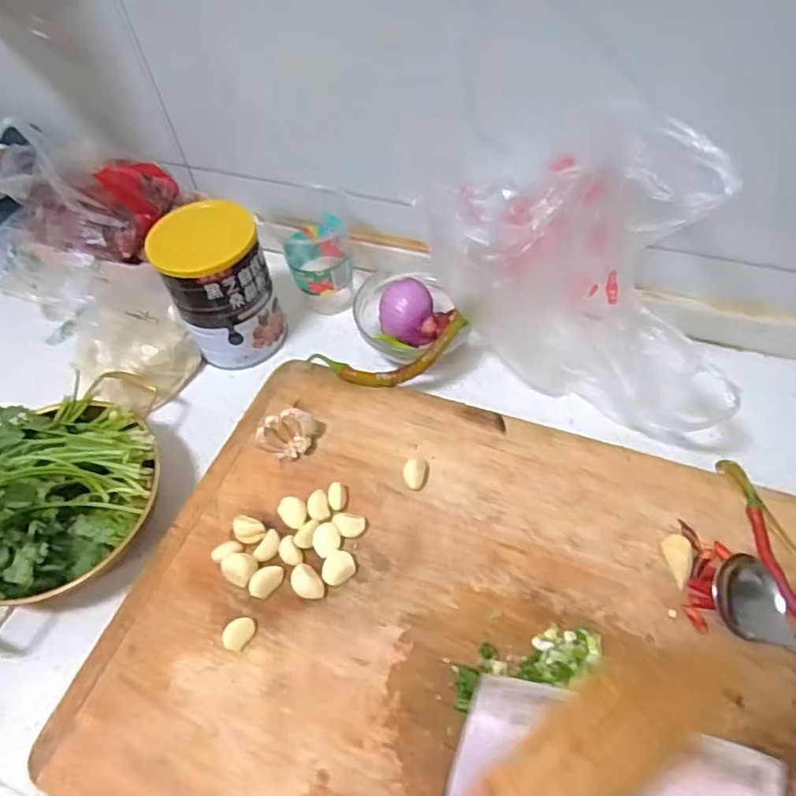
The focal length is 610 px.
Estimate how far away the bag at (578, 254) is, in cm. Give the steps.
Endpoints: (661, 124), (659, 436)
Real size ~ 26.2 cm
Size in pixels = sqrt((661 - 659)**2 + (436 - 124)**2) = 312 px
Distance = focal length * real size / size in pixels = 610 * 26.2 / 312 = 51.2 cm
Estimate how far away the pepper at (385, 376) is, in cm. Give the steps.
Endpoints: (308, 361), (461, 314)
Real size ~ 15.3 cm
Size in pixels = sqrt((461 - 308)**2 + (361 - 314)**2) = 160 px
Distance = focal length * real size / size in pixels = 610 * 15.3 / 160 = 58.3 cm
